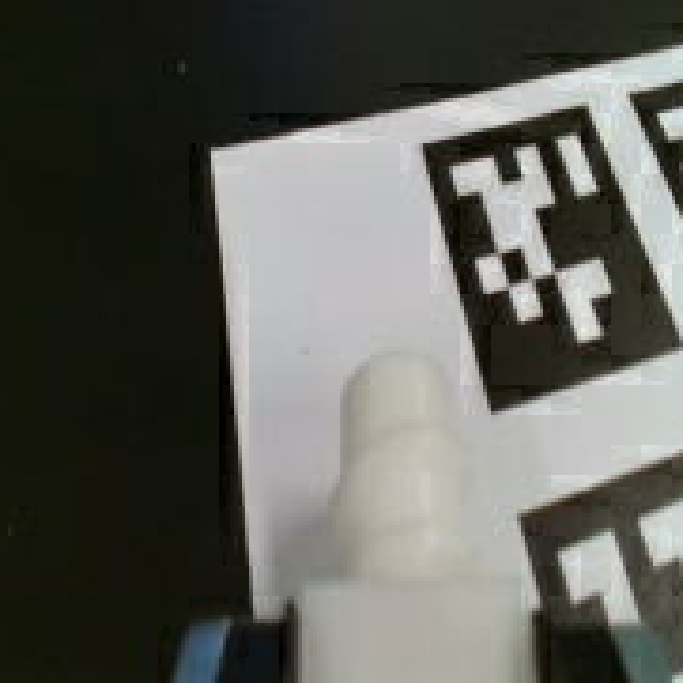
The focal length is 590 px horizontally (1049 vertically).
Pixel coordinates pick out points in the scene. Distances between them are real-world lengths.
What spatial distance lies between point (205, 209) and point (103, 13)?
0.172 feet

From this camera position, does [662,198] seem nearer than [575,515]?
No

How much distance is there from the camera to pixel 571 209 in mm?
148

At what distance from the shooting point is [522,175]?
151mm

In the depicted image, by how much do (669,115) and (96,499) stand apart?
0.504ft

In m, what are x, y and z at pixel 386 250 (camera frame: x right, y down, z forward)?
(0.011, -0.012, 0.141)

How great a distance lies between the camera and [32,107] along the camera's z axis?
6.09 inches

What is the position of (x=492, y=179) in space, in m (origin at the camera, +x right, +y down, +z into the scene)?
(0.039, -0.023, 0.150)

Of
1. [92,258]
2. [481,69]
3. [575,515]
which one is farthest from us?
[481,69]

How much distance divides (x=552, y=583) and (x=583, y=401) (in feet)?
0.088

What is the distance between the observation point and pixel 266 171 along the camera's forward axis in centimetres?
14.9

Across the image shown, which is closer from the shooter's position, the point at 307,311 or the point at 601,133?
the point at 307,311

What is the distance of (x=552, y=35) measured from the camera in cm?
17.2

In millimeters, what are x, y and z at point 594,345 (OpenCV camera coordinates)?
(58, 0, 133)

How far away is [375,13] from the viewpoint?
173 mm

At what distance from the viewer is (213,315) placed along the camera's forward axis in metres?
0.133

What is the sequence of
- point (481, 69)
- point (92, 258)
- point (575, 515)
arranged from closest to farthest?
point (575, 515) < point (92, 258) < point (481, 69)

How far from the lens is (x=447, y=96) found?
161 mm

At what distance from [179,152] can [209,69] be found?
1.9 cm

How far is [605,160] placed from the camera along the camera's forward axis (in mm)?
154

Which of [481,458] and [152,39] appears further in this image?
[152,39]

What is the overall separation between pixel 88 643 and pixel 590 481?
9.7 cm
